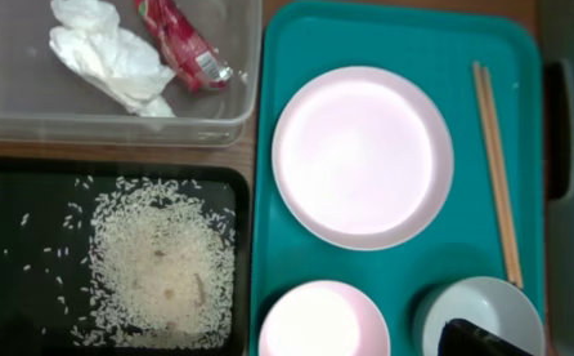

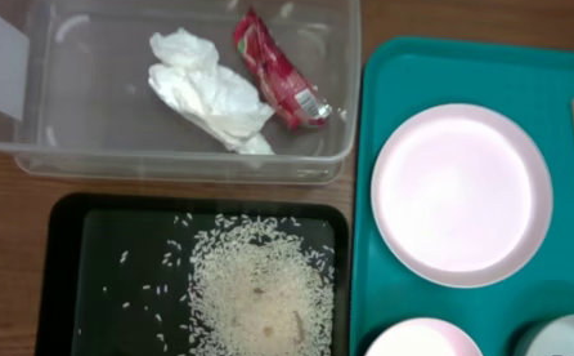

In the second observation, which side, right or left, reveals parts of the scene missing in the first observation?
left
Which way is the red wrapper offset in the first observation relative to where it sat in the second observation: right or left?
left
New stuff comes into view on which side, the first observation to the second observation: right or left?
left
